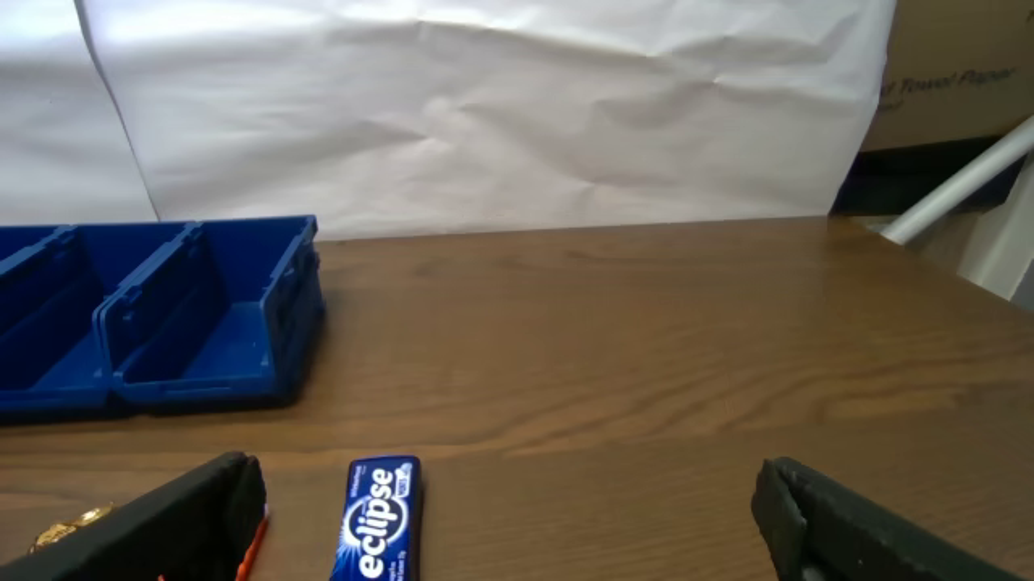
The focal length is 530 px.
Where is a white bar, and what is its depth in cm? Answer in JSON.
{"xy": [966, 184], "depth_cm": 76.6}
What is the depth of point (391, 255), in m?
0.575
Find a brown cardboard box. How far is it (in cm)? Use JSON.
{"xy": [957, 73], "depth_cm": 67.1}
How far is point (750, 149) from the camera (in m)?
0.621
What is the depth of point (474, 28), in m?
0.513
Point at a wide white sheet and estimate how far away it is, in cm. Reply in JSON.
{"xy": [483, 112], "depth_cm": 55.6}
